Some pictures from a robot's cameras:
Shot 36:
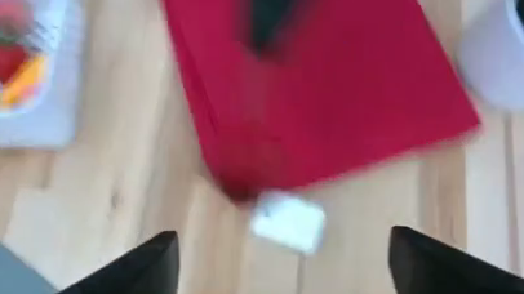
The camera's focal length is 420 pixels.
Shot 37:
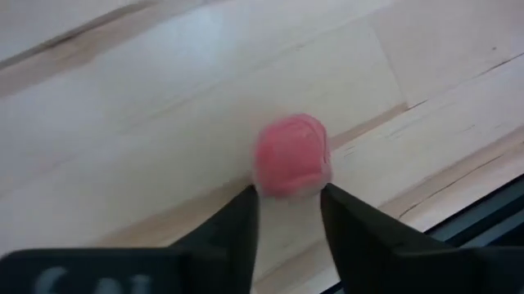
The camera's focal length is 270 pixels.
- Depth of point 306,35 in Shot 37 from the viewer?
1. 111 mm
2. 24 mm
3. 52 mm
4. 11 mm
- 1
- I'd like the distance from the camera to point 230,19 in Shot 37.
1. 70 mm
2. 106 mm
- 2
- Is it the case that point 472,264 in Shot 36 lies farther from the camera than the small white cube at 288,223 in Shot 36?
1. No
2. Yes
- 1
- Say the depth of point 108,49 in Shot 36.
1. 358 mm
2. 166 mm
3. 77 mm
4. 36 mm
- 1
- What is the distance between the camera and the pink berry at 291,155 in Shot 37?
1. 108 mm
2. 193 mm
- 1
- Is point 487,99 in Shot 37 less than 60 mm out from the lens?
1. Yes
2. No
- 2
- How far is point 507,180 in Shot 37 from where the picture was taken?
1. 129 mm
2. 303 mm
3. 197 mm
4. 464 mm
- 1
